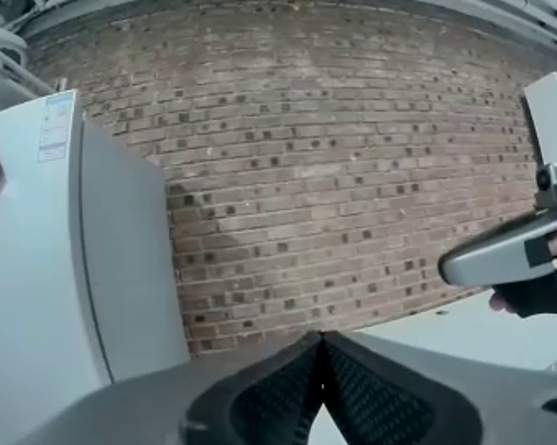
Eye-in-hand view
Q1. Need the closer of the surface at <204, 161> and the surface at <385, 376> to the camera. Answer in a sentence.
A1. Comparing how far the surface at <204, 161> and the surface at <385, 376> are from the camera, the nearer is the surface at <385, 376>.

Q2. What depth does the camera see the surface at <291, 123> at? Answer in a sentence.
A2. From the look of it, the surface at <291, 123> is 1011 millimetres from the camera.

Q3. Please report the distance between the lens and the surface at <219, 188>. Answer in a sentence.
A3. Measured from the camera, the surface at <219, 188> is 991 millimetres away.

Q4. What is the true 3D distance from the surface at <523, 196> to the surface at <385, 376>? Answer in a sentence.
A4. Measured in 3D, the distance from the surface at <523, 196> to the surface at <385, 376> is 1745 millimetres.

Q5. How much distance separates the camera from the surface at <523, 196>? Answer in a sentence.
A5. The camera depth at the surface at <523, 196> is 1060 millimetres.

